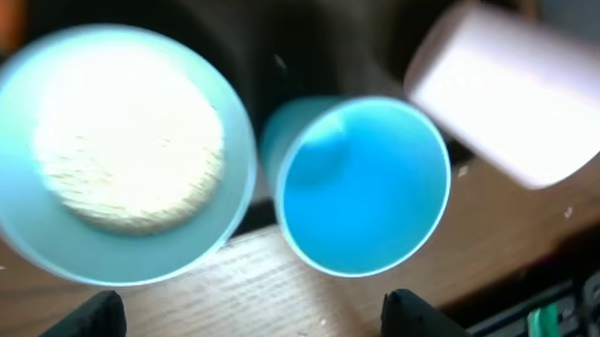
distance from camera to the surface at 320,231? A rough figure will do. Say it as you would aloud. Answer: two hundred twenty-six millimetres
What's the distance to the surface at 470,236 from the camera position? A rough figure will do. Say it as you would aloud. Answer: three hundred fifteen millimetres
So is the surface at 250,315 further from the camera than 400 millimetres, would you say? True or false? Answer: false
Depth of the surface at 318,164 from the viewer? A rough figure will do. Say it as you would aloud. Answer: two hundred sixty-two millimetres
